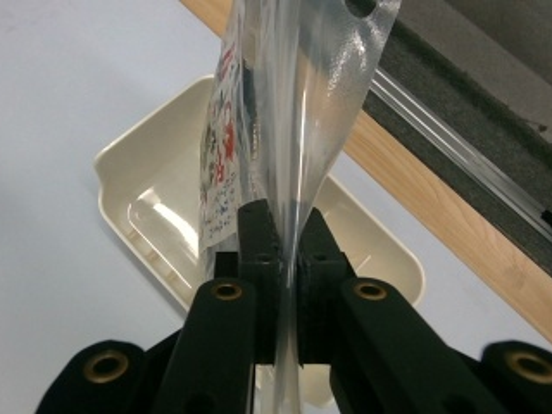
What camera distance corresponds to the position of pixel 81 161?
33.8cm

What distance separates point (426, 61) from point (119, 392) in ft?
4.609

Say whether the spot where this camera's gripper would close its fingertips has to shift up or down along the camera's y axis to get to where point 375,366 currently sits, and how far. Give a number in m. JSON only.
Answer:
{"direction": "down", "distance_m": 0.018}

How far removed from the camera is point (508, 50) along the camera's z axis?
133.5 cm

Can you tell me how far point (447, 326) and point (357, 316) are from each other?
0.347m

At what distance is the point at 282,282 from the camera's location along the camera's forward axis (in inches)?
3.29

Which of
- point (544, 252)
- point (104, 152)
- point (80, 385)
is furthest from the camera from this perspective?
point (544, 252)

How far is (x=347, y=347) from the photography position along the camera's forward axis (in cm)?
7.2

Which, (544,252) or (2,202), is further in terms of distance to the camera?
(544,252)

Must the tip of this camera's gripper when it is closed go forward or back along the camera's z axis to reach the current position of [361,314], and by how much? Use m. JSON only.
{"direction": "back", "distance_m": 0.046}

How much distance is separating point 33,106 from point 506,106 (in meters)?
1.358

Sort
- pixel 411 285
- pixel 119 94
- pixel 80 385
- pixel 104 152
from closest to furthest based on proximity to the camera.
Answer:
1. pixel 80 385
2. pixel 104 152
3. pixel 411 285
4. pixel 119 94

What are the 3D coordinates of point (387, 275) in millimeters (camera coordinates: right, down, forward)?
(87, 54, 304)

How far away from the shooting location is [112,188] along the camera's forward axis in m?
0.298

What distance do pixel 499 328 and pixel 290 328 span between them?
0.373 m

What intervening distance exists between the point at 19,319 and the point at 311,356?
0.309m

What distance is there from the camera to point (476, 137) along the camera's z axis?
1.210 meters

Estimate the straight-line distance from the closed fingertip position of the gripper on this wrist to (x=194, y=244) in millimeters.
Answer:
236

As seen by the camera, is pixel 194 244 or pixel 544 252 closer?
pixel 194 244

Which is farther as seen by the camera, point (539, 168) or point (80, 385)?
point (539, 168)

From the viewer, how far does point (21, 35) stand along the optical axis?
362 mm

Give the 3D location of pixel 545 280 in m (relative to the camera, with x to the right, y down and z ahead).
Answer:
(0.287, 0.078, 0.426)

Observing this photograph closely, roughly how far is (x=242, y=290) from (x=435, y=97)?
130.9cm

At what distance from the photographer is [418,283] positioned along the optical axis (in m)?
0.277

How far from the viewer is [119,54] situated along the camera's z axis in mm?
378

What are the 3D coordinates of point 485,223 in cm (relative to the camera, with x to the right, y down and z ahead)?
(22.8, 1.8, 43.1)

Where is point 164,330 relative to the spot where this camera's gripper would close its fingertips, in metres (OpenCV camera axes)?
(-0.094, 0.099, 0.200)
